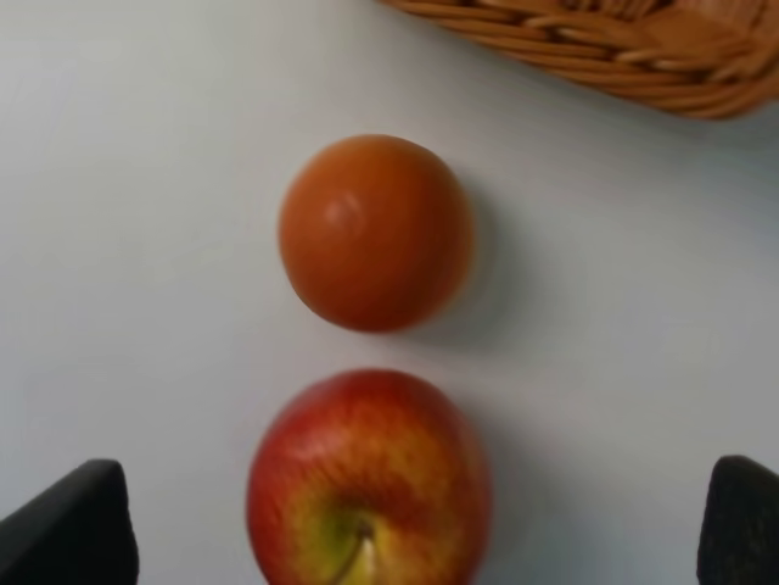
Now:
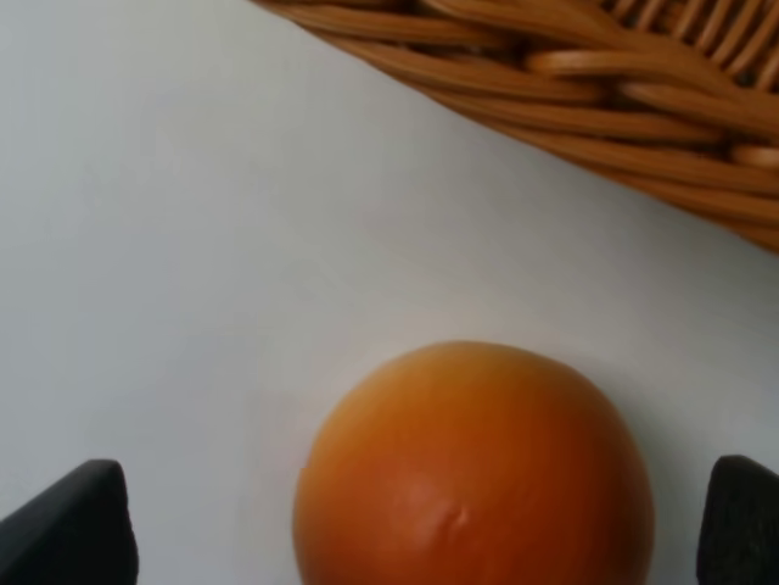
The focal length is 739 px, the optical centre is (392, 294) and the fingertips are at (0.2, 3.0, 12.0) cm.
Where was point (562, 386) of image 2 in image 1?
[416, 153]
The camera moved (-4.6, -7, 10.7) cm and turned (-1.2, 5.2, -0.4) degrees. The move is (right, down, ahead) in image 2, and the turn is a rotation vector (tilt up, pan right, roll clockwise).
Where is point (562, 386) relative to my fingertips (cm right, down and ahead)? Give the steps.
In image 1: (416, 153)
Lens distortion: small
Corrected for the turn = (416, 153) rotated by (1.2, -5.2, 0.4) degrees = (350, 137)
Disparity in y = 137 - 386 = -249 px
Pixels from centre = 137 - 294 = -157 px
Depth = (focal length * move down - pixels from centre * move ahead) / disparity = (739 * (-7) - (-157) * 10.7) / (-249) = (-5173 - (-1679.9)) / (-249) = -3493.1 / (-249) = 14.0 cm
Right of the camera = (x - centre x) * depth / focal length = (562 - 392) * 14.0 / 739 = 3.2 cm
Down from the camera = (y - centre y) * depth / focal length = (386 - 294) * 14.0 / 739 = 1.7 cm
From the fingertips = (right, down, depth) - fingertips = (3.2, 1.7, 14.0) - (0.2, 3.0, 12.0) = (3.0, -1.3, 2.0) cm
Between the fingers? no
